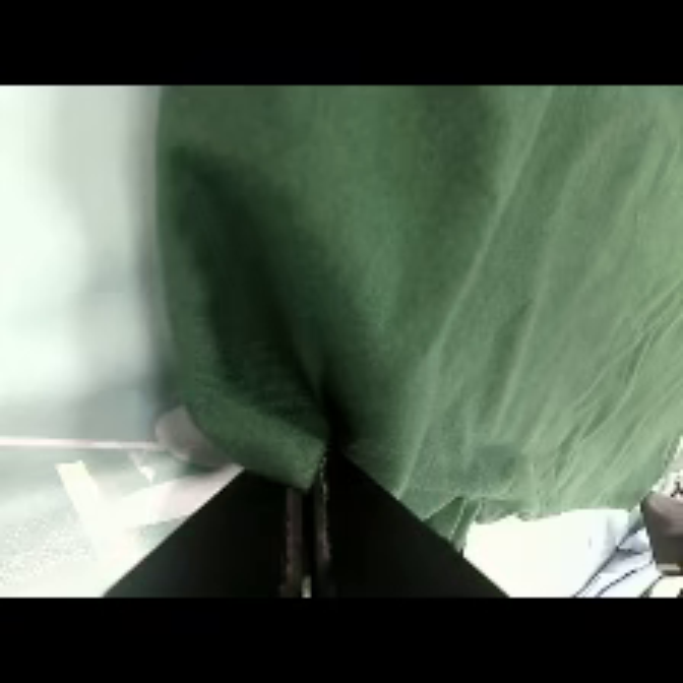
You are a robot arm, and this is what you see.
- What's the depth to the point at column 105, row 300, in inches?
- The point at column 105, row 300 sits about 4.7 in away.
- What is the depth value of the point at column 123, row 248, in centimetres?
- Close to 11.6 cm.
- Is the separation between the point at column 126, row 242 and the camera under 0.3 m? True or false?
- True.
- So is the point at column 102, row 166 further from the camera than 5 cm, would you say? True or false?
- True.
